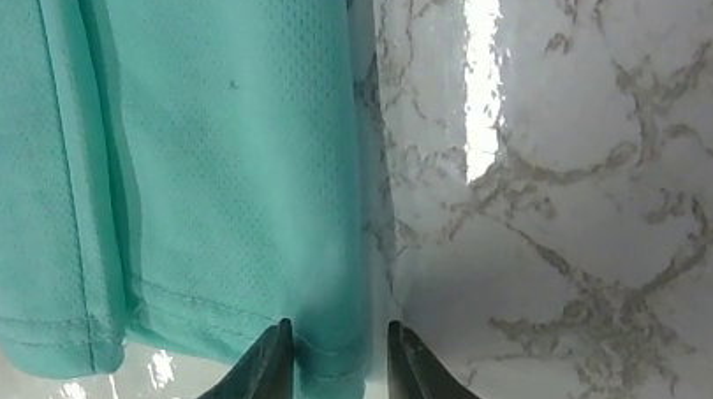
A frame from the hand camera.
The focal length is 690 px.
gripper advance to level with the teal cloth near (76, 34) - 5.5 cm.
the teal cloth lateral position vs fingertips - Left 5.9 cm.
